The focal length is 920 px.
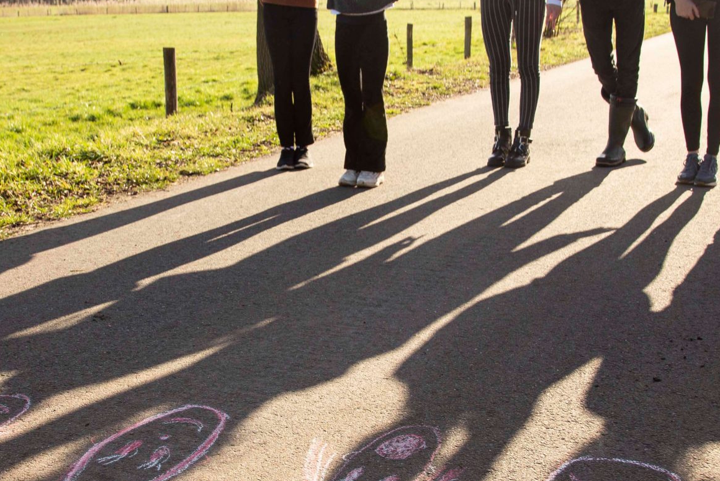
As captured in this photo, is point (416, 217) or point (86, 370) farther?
point (416, 217)

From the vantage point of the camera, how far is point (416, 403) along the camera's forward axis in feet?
10.6

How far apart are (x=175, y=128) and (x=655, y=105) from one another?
17.6ft

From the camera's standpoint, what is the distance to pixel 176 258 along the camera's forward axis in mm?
5069

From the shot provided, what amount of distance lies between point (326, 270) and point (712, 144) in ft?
10.5

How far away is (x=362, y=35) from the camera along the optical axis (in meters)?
6.49

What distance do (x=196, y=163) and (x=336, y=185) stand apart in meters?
1.62

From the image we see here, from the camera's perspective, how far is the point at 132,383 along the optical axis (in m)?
3.40

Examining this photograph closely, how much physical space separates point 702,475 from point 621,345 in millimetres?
1012

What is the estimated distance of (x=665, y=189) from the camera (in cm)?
642

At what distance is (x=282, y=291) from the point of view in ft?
14.5

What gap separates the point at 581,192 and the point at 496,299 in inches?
90.7

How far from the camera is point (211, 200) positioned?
6.50 metres

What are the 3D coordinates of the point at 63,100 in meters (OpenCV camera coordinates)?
(-5.75, -2.71, 17.41)

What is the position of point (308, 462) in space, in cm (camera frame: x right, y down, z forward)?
(-16, 68, 284)

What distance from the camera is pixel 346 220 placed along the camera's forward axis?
5756 millimetres

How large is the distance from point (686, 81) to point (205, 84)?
1264 centimetres

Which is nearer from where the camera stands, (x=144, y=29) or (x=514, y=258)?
(x=514, y=258)

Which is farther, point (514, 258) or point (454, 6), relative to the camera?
point (454, 6)

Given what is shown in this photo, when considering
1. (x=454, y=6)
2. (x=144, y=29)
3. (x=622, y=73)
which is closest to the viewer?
(x=622, y=73)

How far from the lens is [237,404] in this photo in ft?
10.5

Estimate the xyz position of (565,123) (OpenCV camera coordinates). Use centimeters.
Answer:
(202, -116, 932)

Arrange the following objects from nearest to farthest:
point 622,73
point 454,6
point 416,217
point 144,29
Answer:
point 416,217 < point 622,73 < point 144,29 < point 454,6
